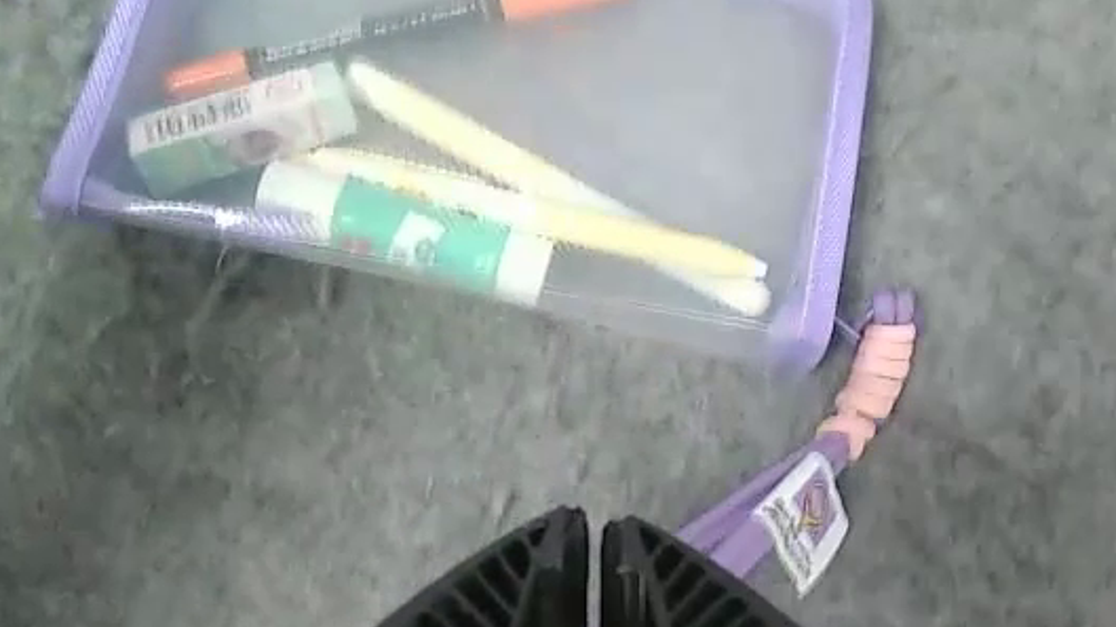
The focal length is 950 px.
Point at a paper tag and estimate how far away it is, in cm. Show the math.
Location: (802, 511)
Edges: (772, 544), (842, 504)
Span in the image = √((842 - 772)² + (544 - 504)²) = 81 px
True span ≈ 2.5 cm
Distance = focal length · true span / span in the image = 950 · 2.5 / 81 = 29.3 cm
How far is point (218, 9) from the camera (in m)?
0.29
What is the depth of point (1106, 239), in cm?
31.6
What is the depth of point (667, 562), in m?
0.12
